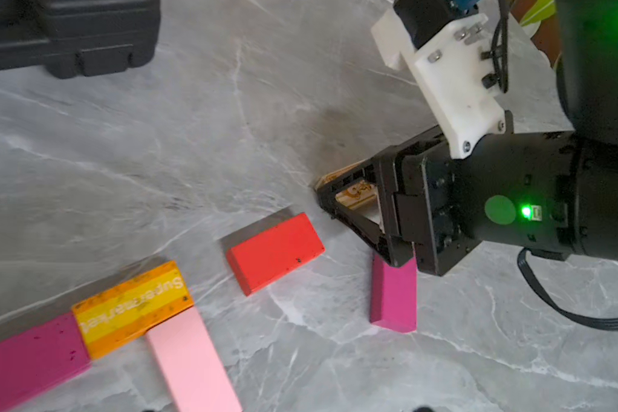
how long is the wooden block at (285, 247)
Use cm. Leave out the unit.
6.2
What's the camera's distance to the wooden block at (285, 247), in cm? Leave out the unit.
26.7
